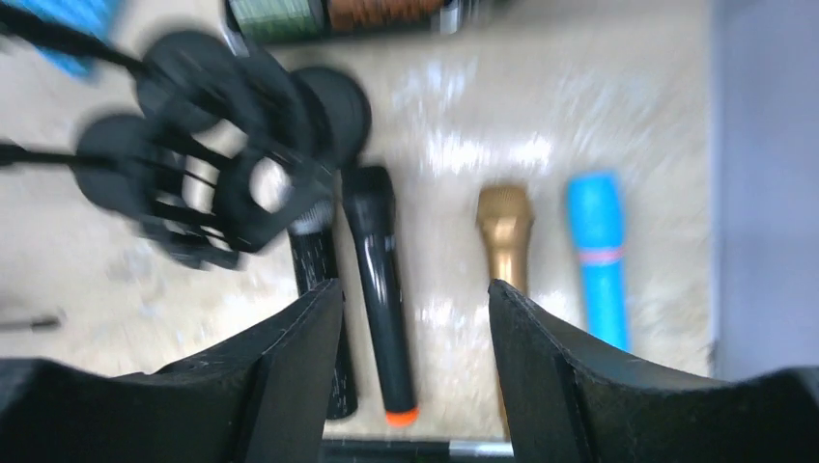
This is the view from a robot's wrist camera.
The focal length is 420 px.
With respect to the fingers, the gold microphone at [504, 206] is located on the right.
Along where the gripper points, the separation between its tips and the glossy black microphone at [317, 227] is 179 mm.
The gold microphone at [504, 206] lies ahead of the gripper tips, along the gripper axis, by 170 mm.
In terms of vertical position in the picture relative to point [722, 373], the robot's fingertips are further up.
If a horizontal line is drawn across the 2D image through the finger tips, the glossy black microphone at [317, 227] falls above it.
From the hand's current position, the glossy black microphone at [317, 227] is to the left.
